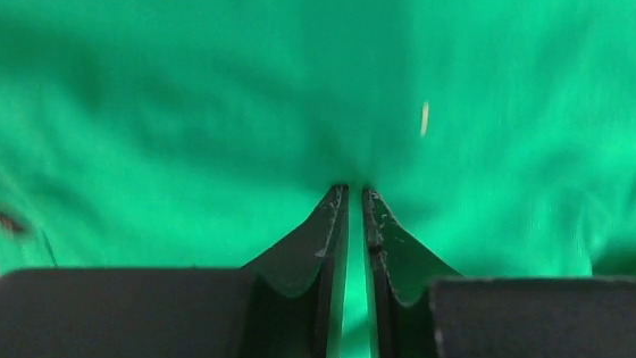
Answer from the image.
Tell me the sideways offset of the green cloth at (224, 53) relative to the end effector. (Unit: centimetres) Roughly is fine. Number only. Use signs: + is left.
+4

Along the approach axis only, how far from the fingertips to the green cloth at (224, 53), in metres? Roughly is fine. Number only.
0.02

